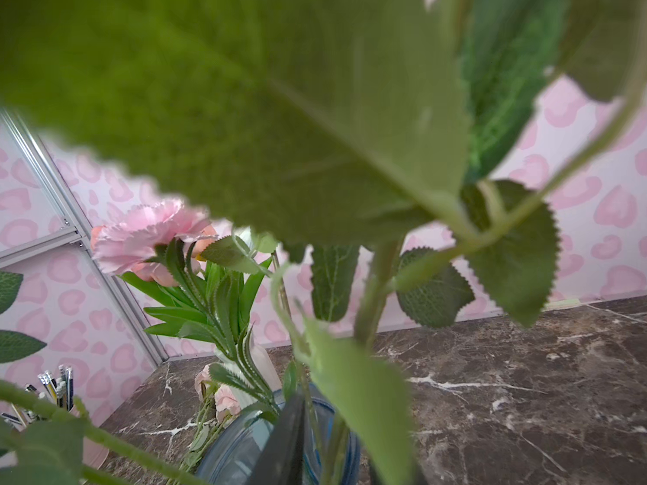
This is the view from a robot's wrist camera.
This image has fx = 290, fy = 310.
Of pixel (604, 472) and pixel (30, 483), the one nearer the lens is pixel (30, 483).
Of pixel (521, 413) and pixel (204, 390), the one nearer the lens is pixel (521, 413).
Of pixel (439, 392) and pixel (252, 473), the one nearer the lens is pixel (252, 473).
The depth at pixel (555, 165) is seventeen inches.
